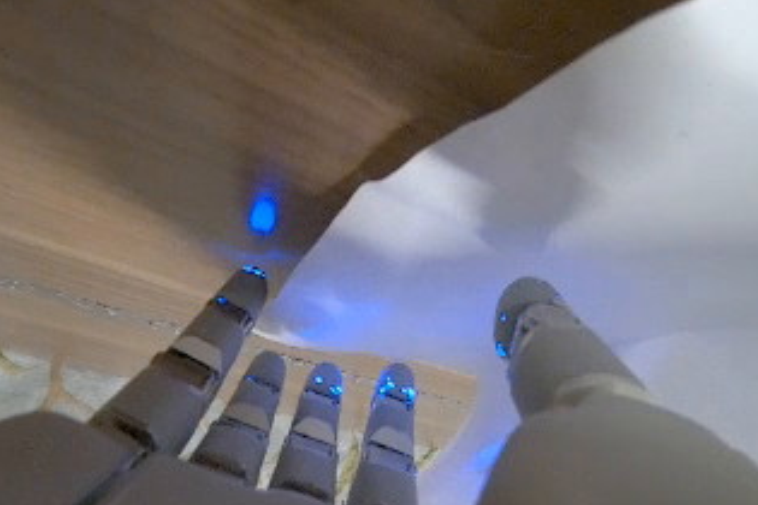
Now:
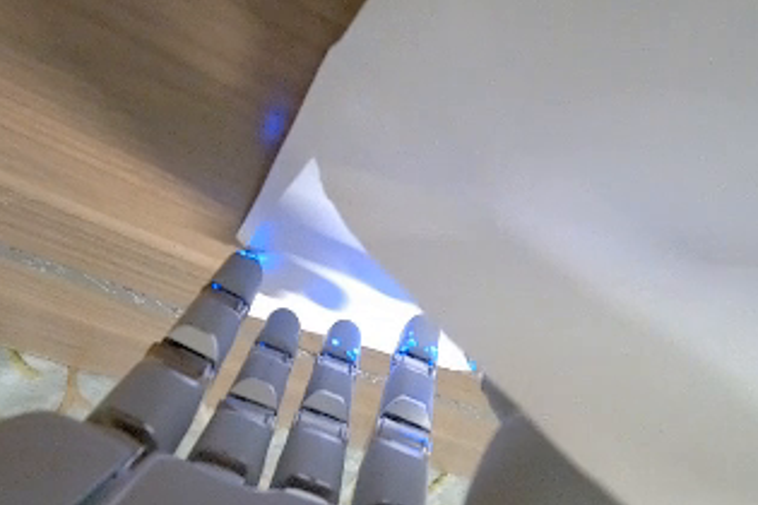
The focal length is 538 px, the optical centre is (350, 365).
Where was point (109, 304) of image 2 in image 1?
[84, 315]
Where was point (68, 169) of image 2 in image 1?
[25, 210]
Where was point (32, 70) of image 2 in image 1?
out of view
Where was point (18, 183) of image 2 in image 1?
out of view
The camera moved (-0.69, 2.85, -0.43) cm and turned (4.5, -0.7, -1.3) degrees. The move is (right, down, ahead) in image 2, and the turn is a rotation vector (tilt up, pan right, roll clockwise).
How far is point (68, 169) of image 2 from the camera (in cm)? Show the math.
Same point in image 1: (25, 210)
Lens distortion: small, but non-square pixels can throw off triangulation
Depth by eye ≈ 19.6 cm
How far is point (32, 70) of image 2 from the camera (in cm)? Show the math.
Same point in image 1: out of view, so can't triangulate
Depth by eye ≈ 15.3 cm
